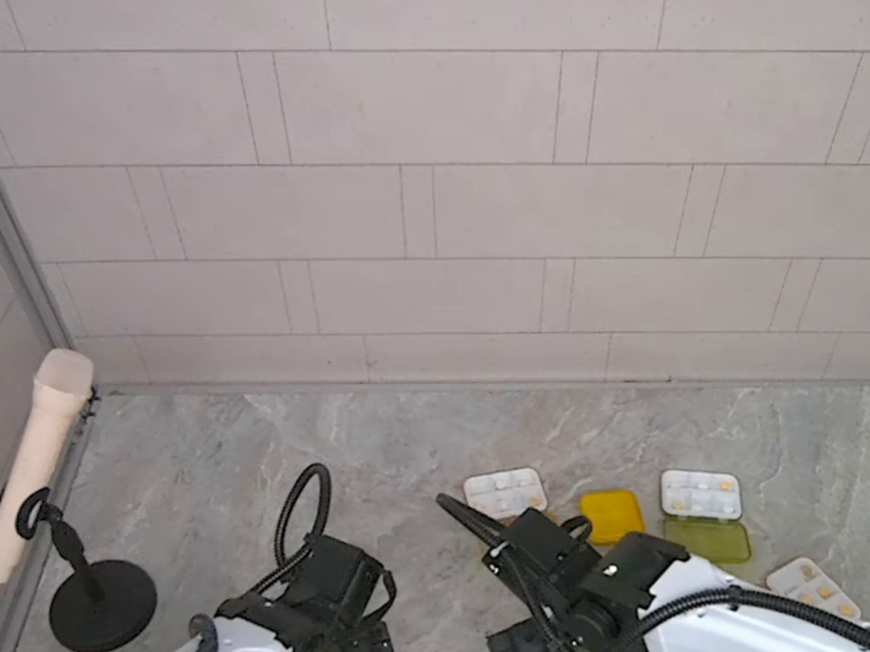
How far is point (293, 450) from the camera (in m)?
1.160
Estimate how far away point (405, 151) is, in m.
1.012
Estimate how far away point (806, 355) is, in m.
1.238
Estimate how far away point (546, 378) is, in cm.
125.9
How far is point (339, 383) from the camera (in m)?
1.257
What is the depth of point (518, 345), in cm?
121.4
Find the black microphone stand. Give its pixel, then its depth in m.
(107, 598), 1.013 m
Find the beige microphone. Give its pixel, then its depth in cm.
(64, 378), 79.4 cm
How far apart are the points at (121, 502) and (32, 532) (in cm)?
25.6
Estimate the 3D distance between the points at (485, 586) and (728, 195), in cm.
53.5
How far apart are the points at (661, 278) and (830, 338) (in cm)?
26.2
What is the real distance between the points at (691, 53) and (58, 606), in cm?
89.1
